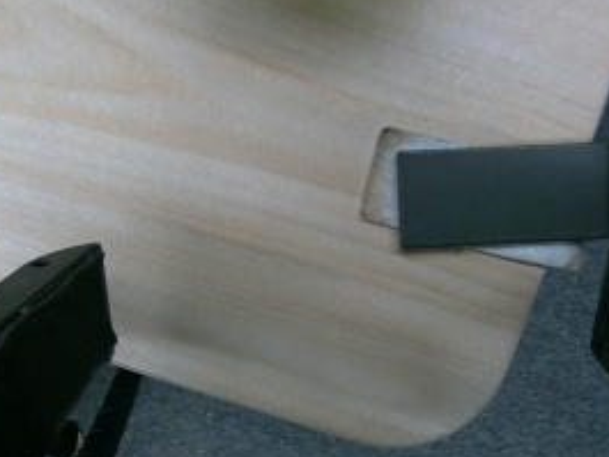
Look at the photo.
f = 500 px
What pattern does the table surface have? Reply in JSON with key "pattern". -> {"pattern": "wood grain"}
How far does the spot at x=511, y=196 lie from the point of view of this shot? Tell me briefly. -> 102 mm, roughly.
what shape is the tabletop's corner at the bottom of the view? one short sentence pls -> The corner is rounded.
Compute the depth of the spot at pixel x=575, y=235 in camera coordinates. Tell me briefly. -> 102 mm, roughly.
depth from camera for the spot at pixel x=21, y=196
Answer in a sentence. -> I'd say 106 mm.
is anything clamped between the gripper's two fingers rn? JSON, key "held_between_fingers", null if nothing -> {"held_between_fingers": null}
